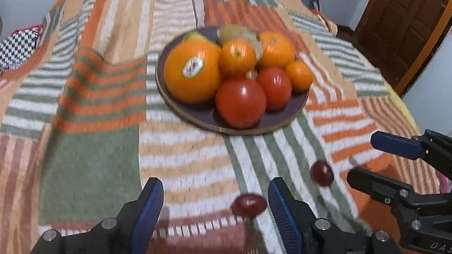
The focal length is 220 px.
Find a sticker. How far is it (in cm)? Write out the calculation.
Location: (194, 65)
Endpoints: (185, 76), (200, 57)
Size in the image = sqrt((200 - 185)^2 + (76 - 57)^2) = 24 px
True size ≈ 2.2 cm
Depth = focal length * true size / size in the image = 220 * 2.2 / 24 = 20.2 cm
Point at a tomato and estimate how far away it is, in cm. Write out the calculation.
Location: (240, 100)
Endpoints: (236, 78), (245, 128)
Size in the image = sqrt((245 - 236)^2 + (128 - 78)^2) = 51 px
True size ≈ 4.8 cm
Depth = focal length * true size / size in the image = 220 * 4.8 / 51 = 20.7 cm
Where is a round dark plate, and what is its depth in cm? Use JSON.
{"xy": [203, 114], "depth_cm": 21.9}
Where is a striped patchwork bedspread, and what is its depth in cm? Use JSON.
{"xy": [72, 130], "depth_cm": 19.5}
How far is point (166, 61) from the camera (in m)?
0.211
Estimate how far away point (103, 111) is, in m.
0.220
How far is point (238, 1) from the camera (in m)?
0.391
